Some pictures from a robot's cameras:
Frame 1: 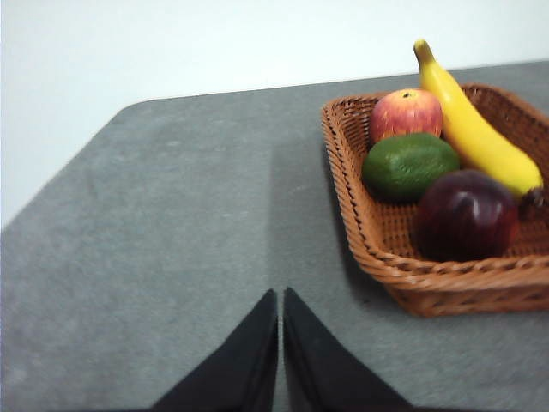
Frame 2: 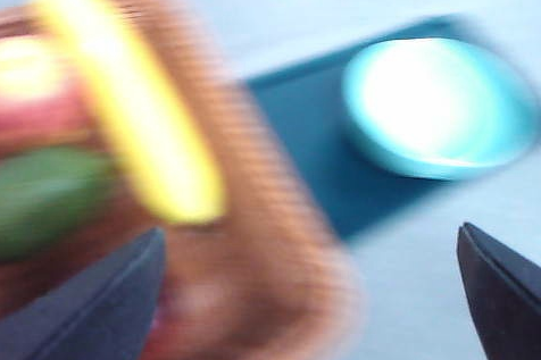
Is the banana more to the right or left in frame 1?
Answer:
right
